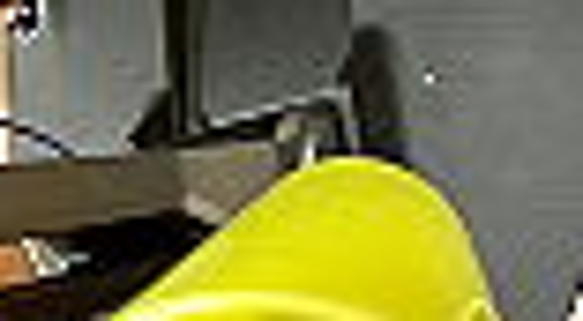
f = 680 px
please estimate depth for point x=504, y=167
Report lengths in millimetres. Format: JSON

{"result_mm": 458}

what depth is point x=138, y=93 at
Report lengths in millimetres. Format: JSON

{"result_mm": 632}

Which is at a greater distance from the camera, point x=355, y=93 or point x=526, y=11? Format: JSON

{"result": "point x=355, y=93"}

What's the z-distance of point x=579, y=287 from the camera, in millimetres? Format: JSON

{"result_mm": 395}

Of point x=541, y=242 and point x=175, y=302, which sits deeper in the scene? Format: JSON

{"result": "point x=541, y=242"}

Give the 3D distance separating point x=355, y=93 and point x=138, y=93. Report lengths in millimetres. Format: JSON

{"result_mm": 218}

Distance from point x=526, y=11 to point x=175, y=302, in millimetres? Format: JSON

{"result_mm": 402}

